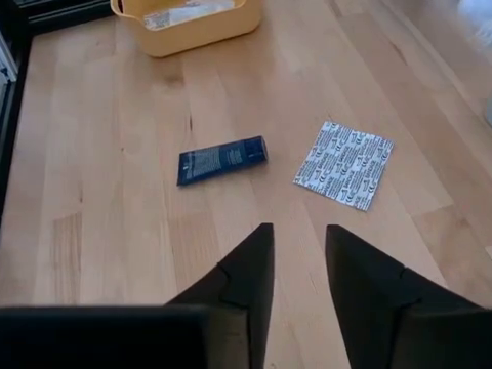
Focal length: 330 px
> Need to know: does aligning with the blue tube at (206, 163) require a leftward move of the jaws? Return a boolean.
true
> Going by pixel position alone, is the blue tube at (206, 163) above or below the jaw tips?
The blue tube at (206, 163) appears above the jaw tips in the 2D image.
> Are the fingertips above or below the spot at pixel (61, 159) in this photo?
The fingertips appear below the spot at pixel (61, 159) in the photo.
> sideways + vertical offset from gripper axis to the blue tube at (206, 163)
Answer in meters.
Move the gripper 0.083 m left and 0.052 m down.
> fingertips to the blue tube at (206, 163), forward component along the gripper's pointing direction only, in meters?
Something like 0.253 m.
